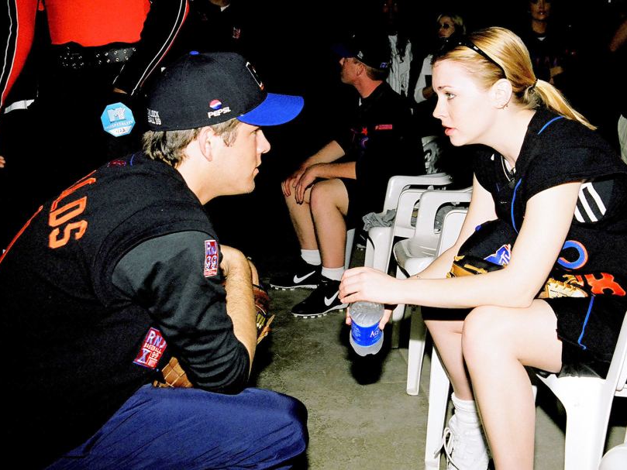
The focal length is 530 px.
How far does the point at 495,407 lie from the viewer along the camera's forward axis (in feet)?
4.69

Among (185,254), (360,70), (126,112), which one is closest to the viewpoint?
(185,254)

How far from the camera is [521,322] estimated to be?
1.42 metres

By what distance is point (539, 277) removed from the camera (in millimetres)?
1430

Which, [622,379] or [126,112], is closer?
[622,379]

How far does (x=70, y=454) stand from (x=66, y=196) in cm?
60

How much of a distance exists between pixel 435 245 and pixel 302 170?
1448 millimetres

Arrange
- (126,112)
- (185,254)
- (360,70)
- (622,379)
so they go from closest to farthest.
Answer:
1. (185,254)
2. (622,379)
3. (126,112)
4. (360,70)

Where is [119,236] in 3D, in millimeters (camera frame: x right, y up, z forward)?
(-411, -3, 1140)

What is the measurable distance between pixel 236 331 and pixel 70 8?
1.74m

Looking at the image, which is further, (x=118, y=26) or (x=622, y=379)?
(x=118, y=26)

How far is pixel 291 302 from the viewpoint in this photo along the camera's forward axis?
3598mm

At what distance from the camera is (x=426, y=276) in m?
1.96

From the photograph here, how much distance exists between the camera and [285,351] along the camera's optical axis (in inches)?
116

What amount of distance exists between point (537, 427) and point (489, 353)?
3.57ft

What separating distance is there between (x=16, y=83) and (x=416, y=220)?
6.81 feet

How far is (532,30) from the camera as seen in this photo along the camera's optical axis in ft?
14.6

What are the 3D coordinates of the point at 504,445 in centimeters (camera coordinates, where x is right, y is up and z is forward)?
(52, -58, 144)

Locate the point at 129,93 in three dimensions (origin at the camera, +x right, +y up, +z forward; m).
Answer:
(-0.78, 0.60, 2.28)

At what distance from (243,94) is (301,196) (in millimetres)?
2247

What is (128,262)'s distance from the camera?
1.13 metres

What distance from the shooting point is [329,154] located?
3.94 m

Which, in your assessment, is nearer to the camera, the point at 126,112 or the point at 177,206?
the point at 177,206
